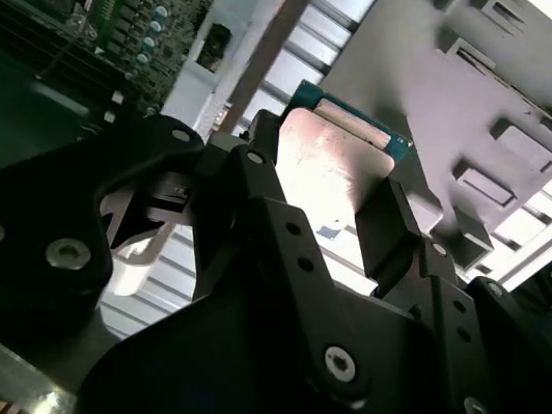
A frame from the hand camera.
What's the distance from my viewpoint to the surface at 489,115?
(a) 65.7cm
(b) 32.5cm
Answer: b
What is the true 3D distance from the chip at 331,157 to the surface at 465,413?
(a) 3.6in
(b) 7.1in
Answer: a
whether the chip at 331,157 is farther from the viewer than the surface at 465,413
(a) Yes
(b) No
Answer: a
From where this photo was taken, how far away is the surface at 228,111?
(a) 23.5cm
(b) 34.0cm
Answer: b
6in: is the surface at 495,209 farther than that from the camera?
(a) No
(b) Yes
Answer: b
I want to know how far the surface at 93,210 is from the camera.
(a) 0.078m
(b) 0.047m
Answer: a
